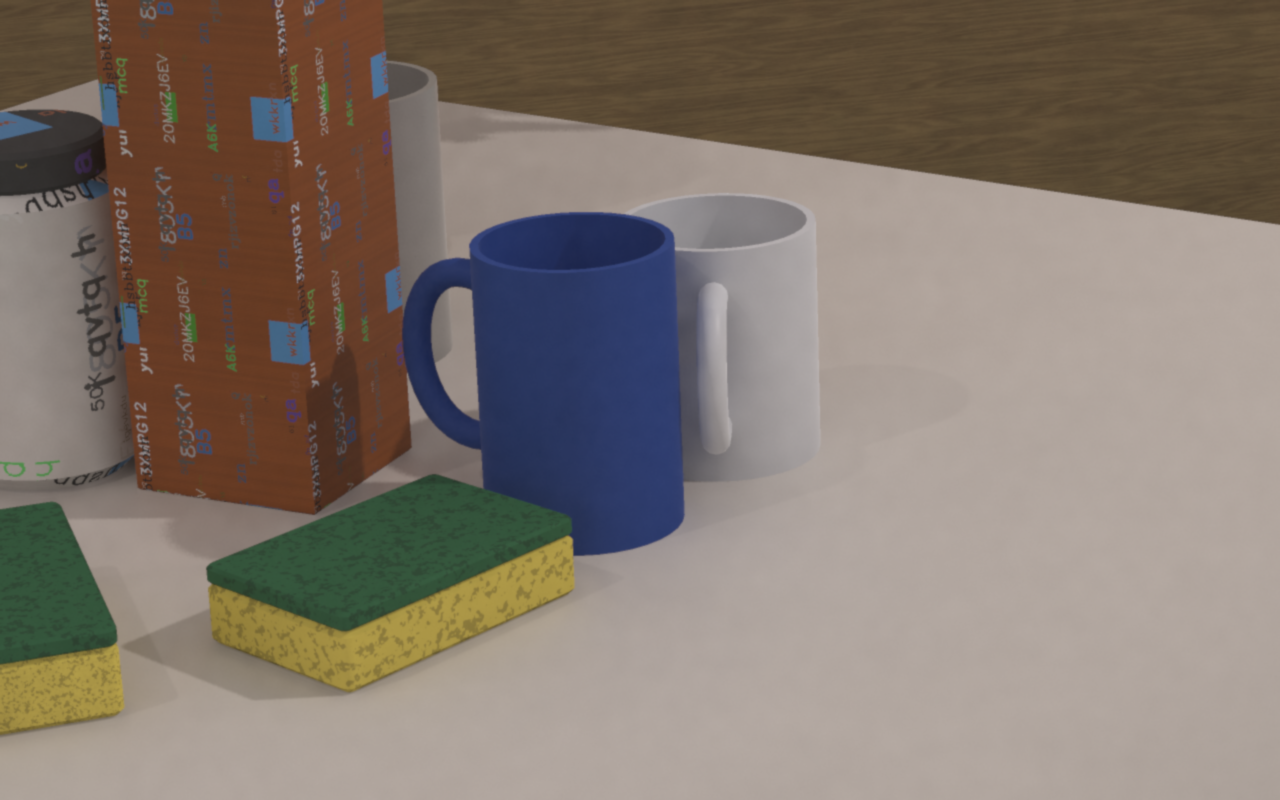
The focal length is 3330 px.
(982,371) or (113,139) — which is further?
(982,371)

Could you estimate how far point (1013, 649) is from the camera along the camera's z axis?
1011 mm

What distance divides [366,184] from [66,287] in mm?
109

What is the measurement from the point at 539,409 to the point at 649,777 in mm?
178

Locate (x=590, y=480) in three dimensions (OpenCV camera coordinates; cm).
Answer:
(-1.6, 2.6, 108.5)

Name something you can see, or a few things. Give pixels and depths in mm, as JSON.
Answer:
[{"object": "sponge", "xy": [390, 580], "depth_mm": 1013}]

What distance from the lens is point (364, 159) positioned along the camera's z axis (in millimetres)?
1140

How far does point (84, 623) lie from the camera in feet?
3.231

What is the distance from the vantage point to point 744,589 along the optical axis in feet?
3.487

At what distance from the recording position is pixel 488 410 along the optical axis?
1.095 metres

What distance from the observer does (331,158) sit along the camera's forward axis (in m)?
1.119

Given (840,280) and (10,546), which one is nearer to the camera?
(10,546)

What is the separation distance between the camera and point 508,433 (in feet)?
3.573

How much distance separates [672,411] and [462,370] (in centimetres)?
19.2

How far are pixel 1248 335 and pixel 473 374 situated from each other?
297 millimetres

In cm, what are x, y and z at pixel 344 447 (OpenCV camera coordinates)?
(-10.2, 1.6, 115.0)

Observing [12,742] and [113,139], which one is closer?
[12,742]

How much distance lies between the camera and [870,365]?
4.135ft
